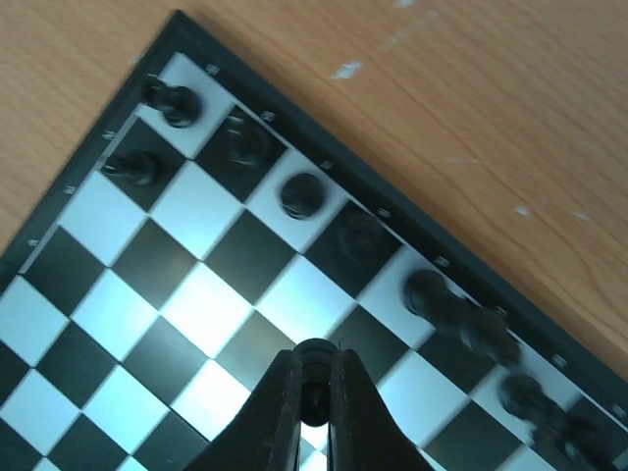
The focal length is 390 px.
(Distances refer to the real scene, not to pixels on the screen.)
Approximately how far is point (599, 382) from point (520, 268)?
0.176 ft

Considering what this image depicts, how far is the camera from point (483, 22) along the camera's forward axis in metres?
0.17

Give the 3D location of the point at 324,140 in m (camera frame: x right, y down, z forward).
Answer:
(0.004, -0.039, 0.159)

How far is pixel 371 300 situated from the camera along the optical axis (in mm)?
162

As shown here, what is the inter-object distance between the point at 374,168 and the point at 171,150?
0.294 ft

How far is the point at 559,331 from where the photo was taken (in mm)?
156

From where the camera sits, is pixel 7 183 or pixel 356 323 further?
pixel 7 183

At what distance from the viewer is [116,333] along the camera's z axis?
17.5cm

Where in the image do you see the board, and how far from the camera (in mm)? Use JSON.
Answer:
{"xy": [196, 304], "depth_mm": 170}

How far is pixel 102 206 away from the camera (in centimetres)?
17.1

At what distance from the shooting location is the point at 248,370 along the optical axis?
17.0cm

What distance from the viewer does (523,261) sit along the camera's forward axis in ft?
0.56

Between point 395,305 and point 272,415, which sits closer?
point 272,415

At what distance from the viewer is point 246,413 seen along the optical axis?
62 mm

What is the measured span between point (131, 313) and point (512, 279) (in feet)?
0.57

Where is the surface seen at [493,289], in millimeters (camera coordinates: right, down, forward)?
(73, 23, 156)

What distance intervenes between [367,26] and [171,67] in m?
0.09

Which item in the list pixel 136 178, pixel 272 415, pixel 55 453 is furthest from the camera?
pixel 55 453
